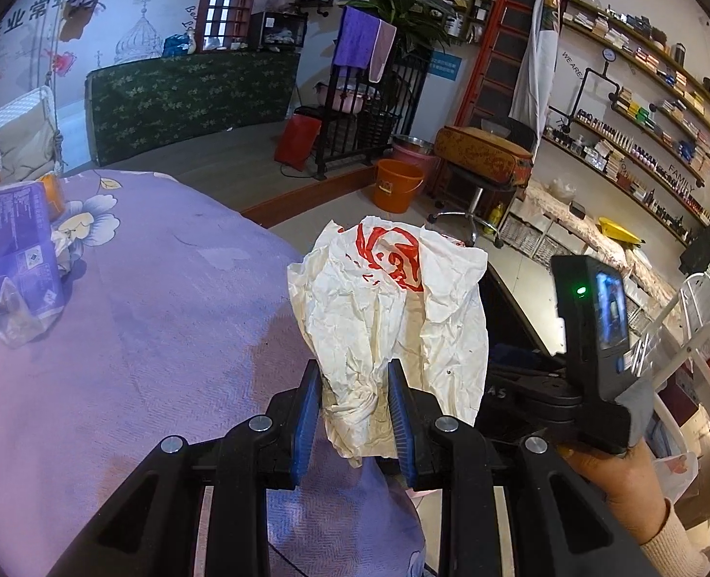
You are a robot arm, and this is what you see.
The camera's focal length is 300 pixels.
The direct distance between the surface at (x=550, y=139) and the surface at (x=470, y=69) works out to 0.76 metres.
The range from the camera to the surface at (x=385, y=215) is 1.73 metres.
From the viewpoint of this photo, the surface at (x=240, y=162) is 1.64 metres away.
The range from the camera to the surface at (x=470, y=69) is 1.61 metres.
